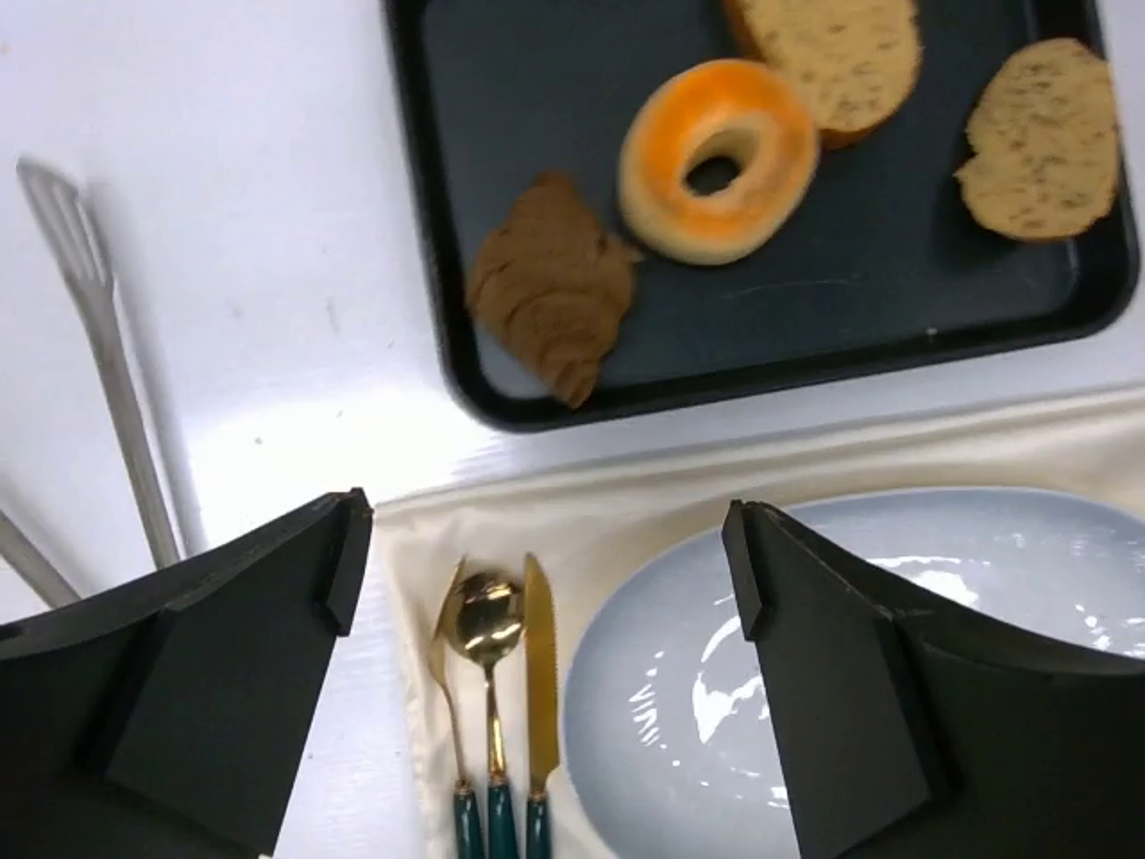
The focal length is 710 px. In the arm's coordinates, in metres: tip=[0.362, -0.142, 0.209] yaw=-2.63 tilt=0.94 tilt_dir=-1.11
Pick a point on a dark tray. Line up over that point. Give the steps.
Dark tray: at (881, 278)
Spot straight below the gripper: (532, 494)
Gap right in the image ≈ 0.173 m
Gap up in the image ≈ 0.110 m
Image right, in the arm's axes = (cos(yaw), sin(yaw)) = (cos(-2.63), sin(-2.63)) = (-0.872, -0.490)
Image up, in the arm's axes = (-sin(yaw), cos(yaw)) = (0.490, -0.872)
Move = gap right × image right + gap up × image up = 0.173 × (-0.872, -0.490) + 0.110 × (0.490, -0.872) = (-0.097, -0.181) m
New position = tip + move = (0.362, -0.142) + (-0.097, -0.181) = (0.265, -0.323) m
Length of the move = √((-0.097)² + (-0.181)²) = 0.205 m
Lined up before the move (within 0.02 m)? 0.205 ≥ 0.02, so no
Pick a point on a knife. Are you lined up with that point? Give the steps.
Knife: at (539, 598)
Spot straight below the gripper: (532, 494)
Gap right in the image ≈ 0.003 m
Gap up in the image ≈ -0.049 m
Image right, in the arm's axes = (cos(yaw), sin(yaw)) = (cos(-2.63), sin(-2.63)) = (-0.872, -0.490)
Image up, in the arm's axes = (-sin(yaw), cos(yaw)) = (0.490, -0.872)
Move = gap right × image right + gap up × image up = 0.003 × (-0.872, -0.490) + (-0.049) × (0.490, -0.872) = (-0.027, 0.041) m
New position = tip + move = (0.362, -0.142) + (-0.027, 0.041) = (0.335, -0.101) m
Length of the move = √((-0.027)² + 0.041²) = 0.049 m
Lined up (within 0.02 m)? 0.049 ≥ 0.02, so no
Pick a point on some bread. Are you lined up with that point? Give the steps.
Bread: at (1040, 178)
Spot straight below the gripper: (532, 494)
Gap right in the image ≈ 0.233 m
Gap up in the image ≈ 0.150 m
Image right, in the arm's axes = (cos(yaw), sin(yaw)) = (cos(-2.63), sin(-2.63)) = (-0.872, -0.490)
Image up, in the arm's axes = (-sin(yaw), cos(yaw)) = (0.490, -0.872)
Move = gap right × image right + gap up × image up = 0.233 × (-0.872, -0.490) + 0.150 × (0.490, -0.872) = (-0.130, -0.245) m
New position = tip + move = (0.362, -0.142) + (-0.130, -0.245) = (0.232, -0.387) m
Length of the move = √((-0.130)² + (-0.245)²) = 0.277 m
Lined up (within 0.02 m)? 0.277 ≥ 0.02, so no
